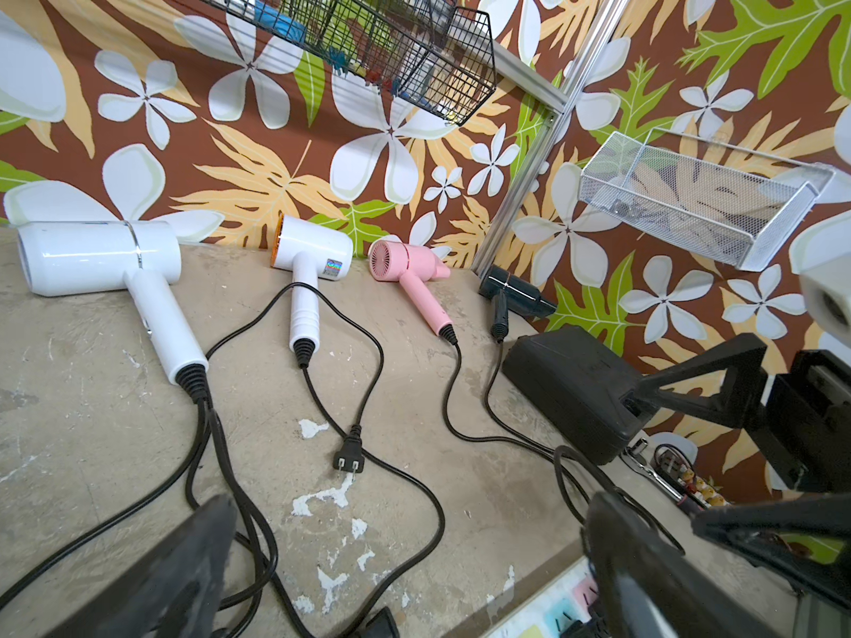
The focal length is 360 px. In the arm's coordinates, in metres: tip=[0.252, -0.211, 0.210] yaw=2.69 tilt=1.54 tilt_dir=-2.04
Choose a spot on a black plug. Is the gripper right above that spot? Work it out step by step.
Black plug: pixel (348, 461)
Going straight down, the gripper lands: below the picture
Error right in the picture ≈ 0.013 m
Error up in the picture ≈ 0.163 m
Picture right, in the arm's axes = (cos(yaw), sin(yaw)) = (cos(2.69), sin(2.69)) = (-0.900, 0.436)
Picture up, in the arm's axes = (-sin(yaw), cos(yaw)) = (-0.436, -0.900)
Move = error right * picture right + error up * picture up = 0.013 * (-0.900, 0.436) + 0.163 * (-0.436, -0.900) = (-0.083, -0.141) m
Goal = tip + move = (0.252, -0.211) + (-0.083, -0.141) = (0.169, -0.352) m
Length of the move = sqrt((-0.083)^2 + (-0.141)^2) = 0.164 m
Lined up (within 0.02 m)? 0.164 >= 0.02, so no
